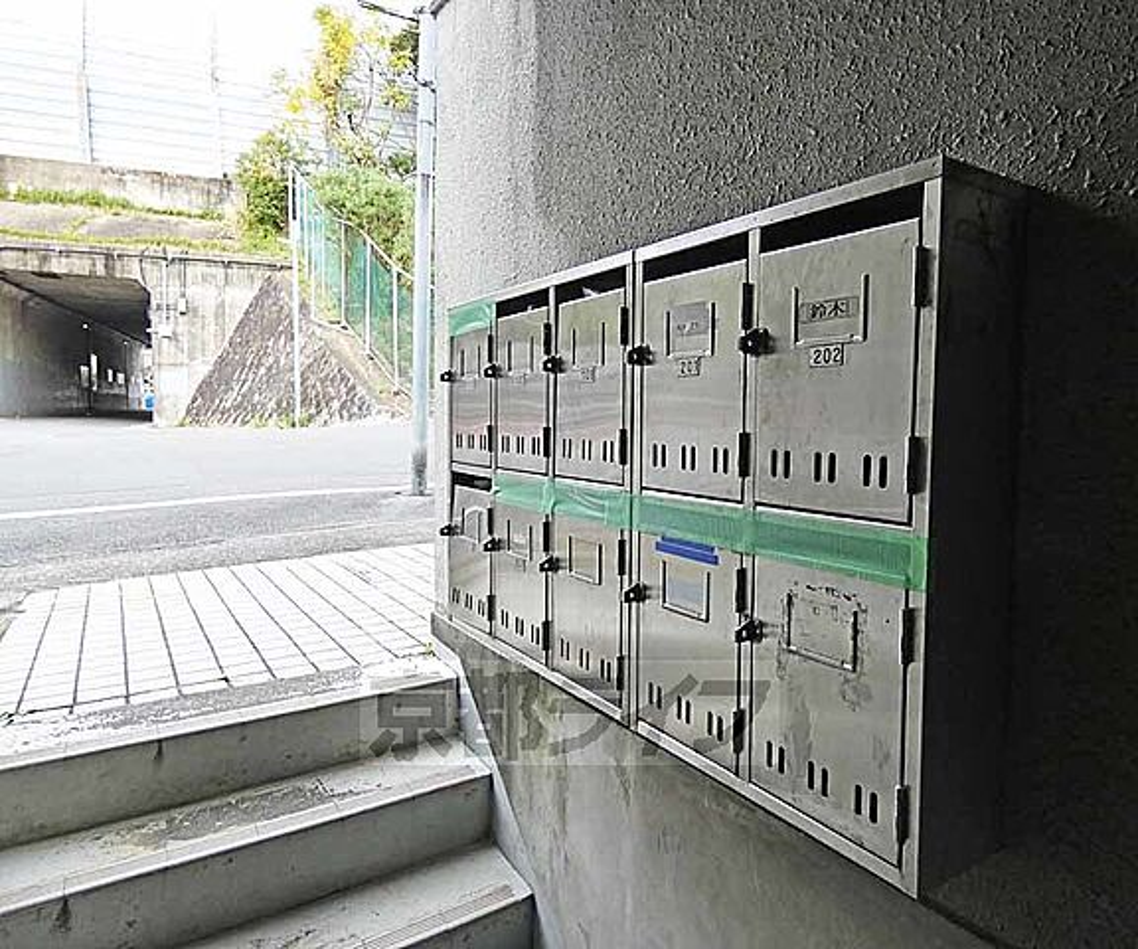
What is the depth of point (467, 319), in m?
1.516
